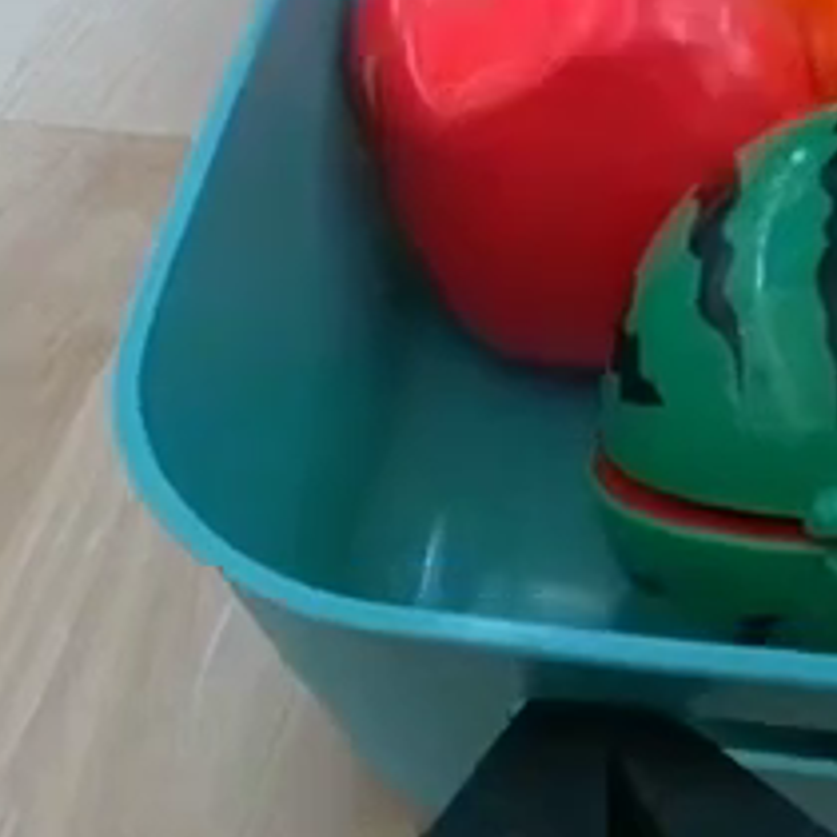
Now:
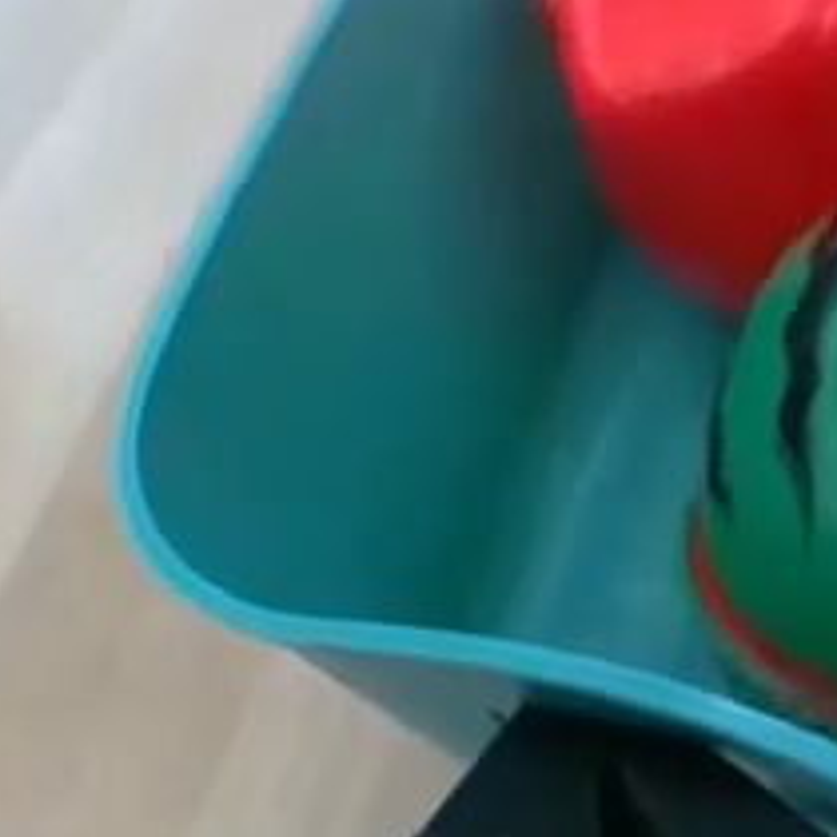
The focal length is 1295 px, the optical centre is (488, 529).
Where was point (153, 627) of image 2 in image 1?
out of view
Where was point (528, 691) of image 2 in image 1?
on the gripper
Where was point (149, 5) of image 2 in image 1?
out of view
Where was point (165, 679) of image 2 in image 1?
out of view
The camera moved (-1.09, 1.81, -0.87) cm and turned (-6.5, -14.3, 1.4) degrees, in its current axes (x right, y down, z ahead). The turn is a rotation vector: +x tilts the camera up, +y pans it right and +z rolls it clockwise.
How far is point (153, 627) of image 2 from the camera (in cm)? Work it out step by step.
Same point in image 1: out of view, so can't triangulate
Estimated depth ≈ 18.5 cm
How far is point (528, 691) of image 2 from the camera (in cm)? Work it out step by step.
Same point in image 1: it moves with the camera, so can't triangulate
Estimated depth ≈ 9.4 cm
